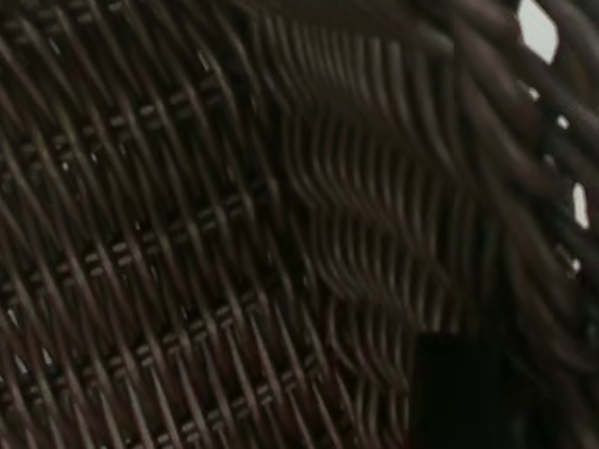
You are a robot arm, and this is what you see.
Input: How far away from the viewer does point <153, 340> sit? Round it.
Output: Around 9 inches
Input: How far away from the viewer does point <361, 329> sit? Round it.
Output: Around 8 inches
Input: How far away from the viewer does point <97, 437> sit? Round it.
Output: Around 9 inches
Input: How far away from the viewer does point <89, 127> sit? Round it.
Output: Around 8 inches
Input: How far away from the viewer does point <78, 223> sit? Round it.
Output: Around 8 inches
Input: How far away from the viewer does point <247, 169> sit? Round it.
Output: Around 8 inches
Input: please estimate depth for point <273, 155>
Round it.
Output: Around 8 inches
